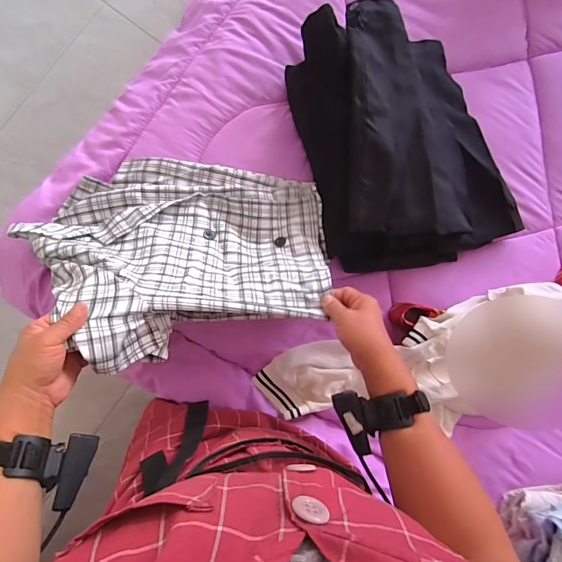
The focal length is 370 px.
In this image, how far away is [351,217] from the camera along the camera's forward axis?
0.556 meters

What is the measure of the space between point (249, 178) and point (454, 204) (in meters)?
0.325

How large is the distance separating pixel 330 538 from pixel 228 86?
649 millimetres

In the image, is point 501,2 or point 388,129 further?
point 501,2

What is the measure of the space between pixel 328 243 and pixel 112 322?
1.125 ft

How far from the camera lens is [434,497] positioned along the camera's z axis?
350 mm

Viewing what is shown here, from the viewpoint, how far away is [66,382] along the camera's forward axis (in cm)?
38.5

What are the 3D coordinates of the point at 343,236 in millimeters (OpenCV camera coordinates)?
(96, -69, 587)

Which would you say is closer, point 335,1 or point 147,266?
point 147,266

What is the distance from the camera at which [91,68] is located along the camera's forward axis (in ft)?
3.804

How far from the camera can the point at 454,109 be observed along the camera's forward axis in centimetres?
65.6

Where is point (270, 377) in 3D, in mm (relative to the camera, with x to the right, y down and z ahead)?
(-18, 158, 609)

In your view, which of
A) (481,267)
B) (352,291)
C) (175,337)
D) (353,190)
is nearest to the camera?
(352,291)

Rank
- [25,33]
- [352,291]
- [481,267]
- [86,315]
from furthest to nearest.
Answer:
[25,33] > [481,267] > [352,291] > [86,315]

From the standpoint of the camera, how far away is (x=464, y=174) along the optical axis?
2.082 ft

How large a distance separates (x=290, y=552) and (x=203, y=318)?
0.331 meters

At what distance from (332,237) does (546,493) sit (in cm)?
59.6

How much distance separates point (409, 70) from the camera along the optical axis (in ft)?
1.925

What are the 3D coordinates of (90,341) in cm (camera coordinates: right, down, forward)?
(-20.2, 6.4, 38.6)

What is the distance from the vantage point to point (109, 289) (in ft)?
1.425

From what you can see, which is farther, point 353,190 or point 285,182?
point 285,182

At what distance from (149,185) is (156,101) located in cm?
17.0

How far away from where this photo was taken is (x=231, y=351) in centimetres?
62.1
